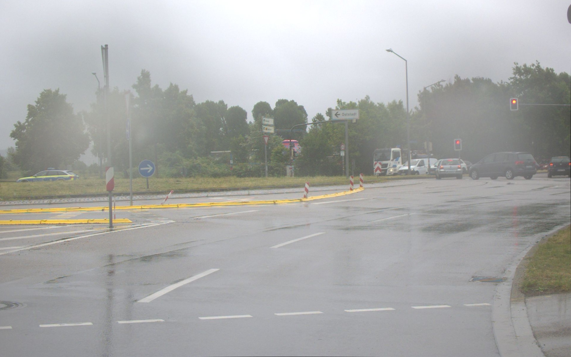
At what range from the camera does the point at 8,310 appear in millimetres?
10012

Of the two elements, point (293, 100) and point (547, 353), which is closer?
point (547, 353)

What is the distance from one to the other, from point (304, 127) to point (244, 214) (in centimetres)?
2169

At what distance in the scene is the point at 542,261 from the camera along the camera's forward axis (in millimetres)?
13241

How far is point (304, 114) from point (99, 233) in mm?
27428

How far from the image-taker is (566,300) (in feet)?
35.4

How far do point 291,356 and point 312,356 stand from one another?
0.53ft

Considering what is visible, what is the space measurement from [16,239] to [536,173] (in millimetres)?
45577

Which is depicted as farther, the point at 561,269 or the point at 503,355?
the point at 561,269

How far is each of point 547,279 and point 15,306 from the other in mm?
5855

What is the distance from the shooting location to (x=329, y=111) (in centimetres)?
4577

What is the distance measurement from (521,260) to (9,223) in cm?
1183

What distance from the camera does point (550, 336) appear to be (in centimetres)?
859

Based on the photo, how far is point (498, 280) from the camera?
12.5 meters

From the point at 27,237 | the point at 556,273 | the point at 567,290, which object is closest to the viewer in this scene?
the point at 567,290

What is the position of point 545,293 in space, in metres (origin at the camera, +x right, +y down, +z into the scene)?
(2.81, 1.26, 10.92)

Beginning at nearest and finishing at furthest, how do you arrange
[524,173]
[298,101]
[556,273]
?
[556,273] < [298,101] < [524,173]

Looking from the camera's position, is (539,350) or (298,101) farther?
(298,101)

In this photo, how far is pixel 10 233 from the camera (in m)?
19.7

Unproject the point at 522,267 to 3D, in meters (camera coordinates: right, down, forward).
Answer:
(3.26, 1.25, 13.87)

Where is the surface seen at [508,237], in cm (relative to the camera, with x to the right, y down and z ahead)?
(390, 107, 1766)

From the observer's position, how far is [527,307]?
33.8ft

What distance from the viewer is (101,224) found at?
2152 centimetres
